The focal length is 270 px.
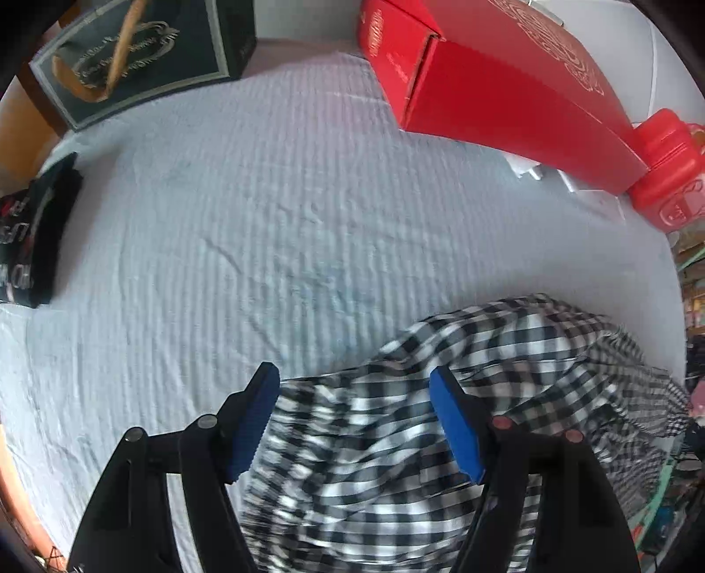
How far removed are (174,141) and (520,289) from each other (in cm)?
35.3

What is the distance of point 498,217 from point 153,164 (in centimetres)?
32.9

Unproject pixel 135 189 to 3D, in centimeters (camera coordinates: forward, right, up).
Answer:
(17.7, -20.1, 9.7)

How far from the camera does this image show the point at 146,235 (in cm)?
17.1

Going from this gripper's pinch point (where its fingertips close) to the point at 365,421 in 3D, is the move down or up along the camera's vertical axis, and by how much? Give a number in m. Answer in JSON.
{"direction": "down", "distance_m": 0.043}

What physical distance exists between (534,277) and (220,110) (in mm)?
350

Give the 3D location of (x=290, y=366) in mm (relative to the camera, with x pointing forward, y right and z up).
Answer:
(168, -40, -47)

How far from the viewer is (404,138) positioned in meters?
0.223

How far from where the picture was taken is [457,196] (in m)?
0.211

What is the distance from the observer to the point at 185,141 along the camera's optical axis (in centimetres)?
19.6

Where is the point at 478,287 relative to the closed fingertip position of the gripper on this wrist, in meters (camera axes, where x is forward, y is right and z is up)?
(0.062, 0.098, 0.039)

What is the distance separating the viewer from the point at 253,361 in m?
0.164

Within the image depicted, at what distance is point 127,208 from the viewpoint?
0.565 feet

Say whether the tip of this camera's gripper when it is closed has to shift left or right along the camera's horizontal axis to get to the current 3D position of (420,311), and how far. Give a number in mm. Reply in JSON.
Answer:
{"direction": "right", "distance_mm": 48}

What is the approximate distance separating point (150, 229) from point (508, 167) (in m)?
0.352

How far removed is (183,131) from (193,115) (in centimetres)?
2.6

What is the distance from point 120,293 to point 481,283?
0.287 m

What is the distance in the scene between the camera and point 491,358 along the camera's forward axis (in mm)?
160

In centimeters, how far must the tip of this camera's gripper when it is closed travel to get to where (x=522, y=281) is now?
17.0

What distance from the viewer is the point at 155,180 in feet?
0.601

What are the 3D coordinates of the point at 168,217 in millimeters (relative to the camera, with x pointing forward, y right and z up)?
(176, -148, 62)

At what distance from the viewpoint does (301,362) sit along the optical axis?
0.169m
